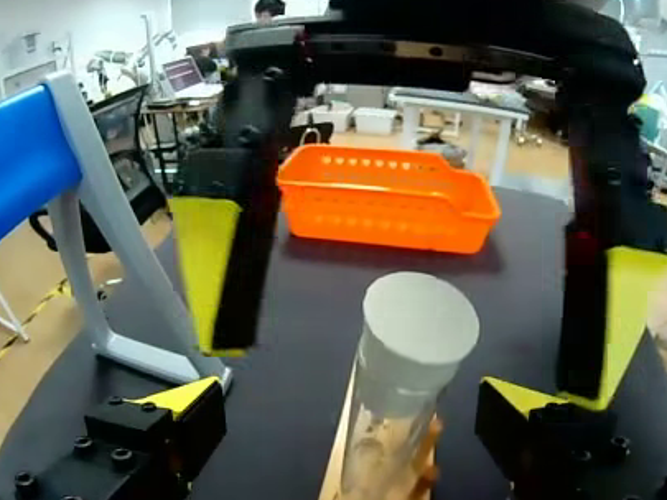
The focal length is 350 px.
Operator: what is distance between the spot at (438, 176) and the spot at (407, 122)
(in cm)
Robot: 135.1 cm
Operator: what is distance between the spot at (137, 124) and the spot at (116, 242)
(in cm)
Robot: 130.3 cm
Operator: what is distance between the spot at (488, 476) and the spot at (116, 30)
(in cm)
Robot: 604.9 cm
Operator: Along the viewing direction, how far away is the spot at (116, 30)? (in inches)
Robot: 147.5 in
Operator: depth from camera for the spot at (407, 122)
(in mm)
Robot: 1730 mm
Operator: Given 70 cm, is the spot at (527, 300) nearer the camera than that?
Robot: yes
